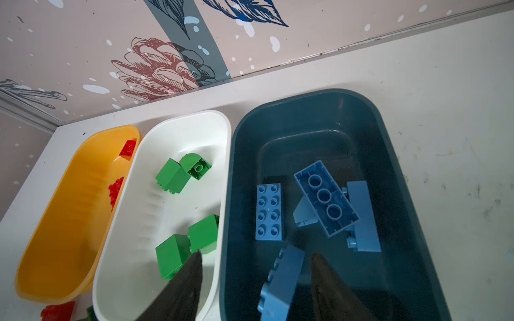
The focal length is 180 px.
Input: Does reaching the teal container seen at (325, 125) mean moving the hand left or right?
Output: right
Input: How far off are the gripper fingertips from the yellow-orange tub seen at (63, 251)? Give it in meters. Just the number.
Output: 0.397
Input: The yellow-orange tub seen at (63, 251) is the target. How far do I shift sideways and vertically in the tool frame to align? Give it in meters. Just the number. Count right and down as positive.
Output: -0.322, 0.180
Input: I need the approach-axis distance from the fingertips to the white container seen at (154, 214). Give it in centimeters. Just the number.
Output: 15.8
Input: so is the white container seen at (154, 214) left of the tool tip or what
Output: yes
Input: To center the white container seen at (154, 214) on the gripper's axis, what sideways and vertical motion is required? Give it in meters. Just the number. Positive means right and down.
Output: -0.159, 0.117
